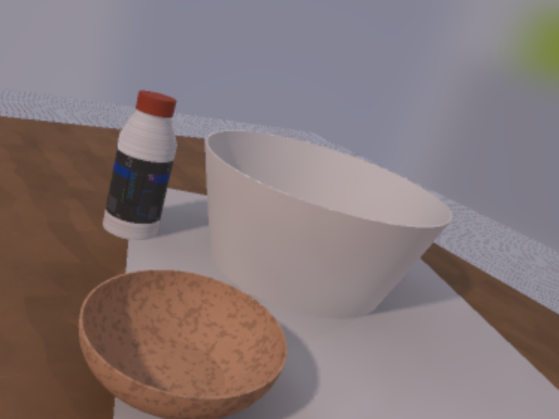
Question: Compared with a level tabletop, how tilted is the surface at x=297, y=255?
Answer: 74°

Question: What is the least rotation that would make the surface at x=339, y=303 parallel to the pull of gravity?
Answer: 17°

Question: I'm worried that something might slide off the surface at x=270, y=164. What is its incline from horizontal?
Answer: 74°

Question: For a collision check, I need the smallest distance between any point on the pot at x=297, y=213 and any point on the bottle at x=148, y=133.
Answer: 23mm

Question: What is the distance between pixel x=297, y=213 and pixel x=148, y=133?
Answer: 138mm

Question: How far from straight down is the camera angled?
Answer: 72°

